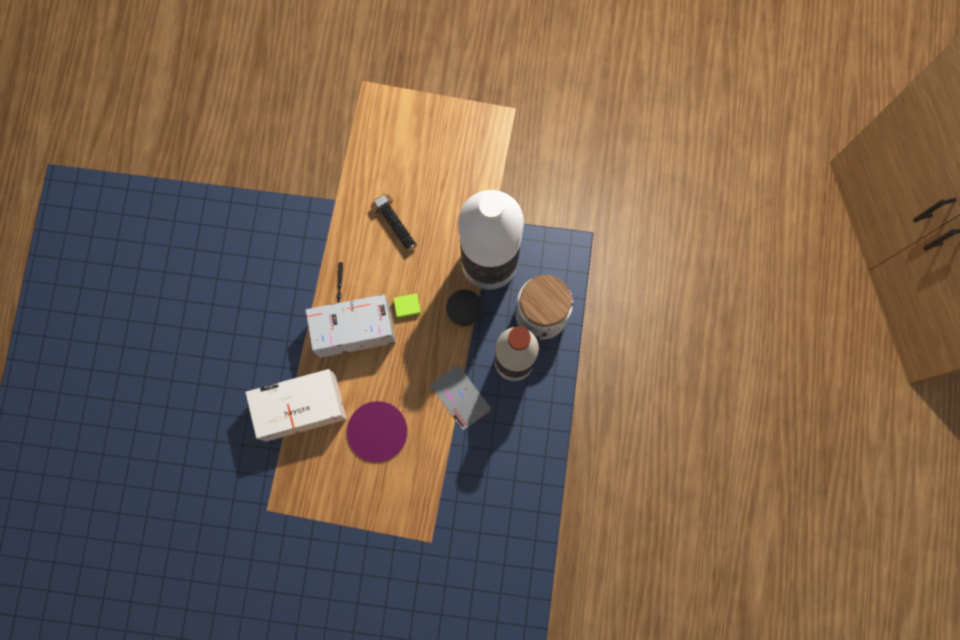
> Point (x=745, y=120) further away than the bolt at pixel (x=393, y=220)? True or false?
true
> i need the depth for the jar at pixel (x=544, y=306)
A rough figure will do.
151 cm
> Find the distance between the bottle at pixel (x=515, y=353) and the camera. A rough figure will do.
142 cm
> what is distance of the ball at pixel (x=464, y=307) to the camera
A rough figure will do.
157 cm
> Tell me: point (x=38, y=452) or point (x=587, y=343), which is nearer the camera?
point (x=38, y=452)
